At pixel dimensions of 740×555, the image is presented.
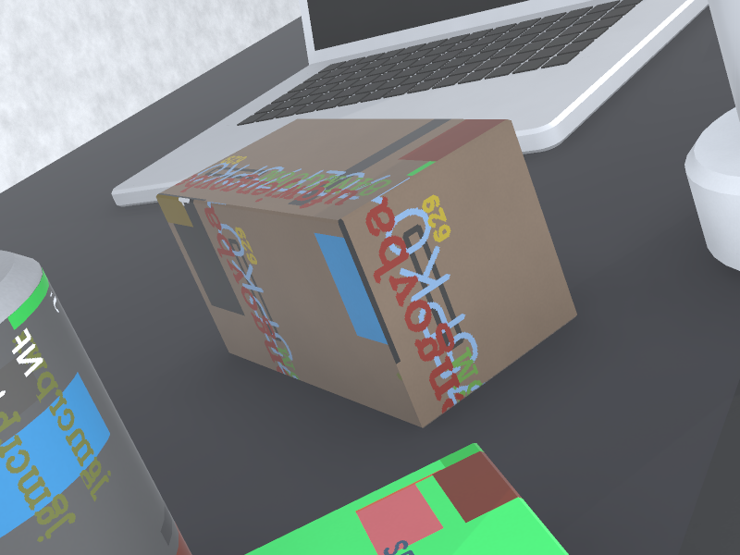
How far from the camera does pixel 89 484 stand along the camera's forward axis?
0.239m

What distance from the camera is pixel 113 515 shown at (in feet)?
0.801

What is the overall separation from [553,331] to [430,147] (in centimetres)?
7.2

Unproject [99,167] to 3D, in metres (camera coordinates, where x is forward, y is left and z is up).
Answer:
(0.902, 0.213, 0.086)

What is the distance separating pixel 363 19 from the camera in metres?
0.858

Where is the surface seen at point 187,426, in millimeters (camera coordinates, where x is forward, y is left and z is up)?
(408, 65, -53)

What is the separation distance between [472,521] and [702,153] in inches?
6.84

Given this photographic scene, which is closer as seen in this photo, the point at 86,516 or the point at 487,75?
the point at 86,516

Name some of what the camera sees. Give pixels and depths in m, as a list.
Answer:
- laptop (443, 70): 0.705 m

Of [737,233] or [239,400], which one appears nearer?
[737,233]

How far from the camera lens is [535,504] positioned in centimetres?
29.0

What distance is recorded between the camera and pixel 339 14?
2.862 feet

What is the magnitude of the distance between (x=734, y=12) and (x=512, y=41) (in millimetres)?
386

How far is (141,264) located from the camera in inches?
24.24

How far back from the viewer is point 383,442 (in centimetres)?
34.6

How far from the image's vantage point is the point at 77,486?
23.7cm

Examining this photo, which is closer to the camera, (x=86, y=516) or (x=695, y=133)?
(x=86, y=516)

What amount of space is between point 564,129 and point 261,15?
3818 mm
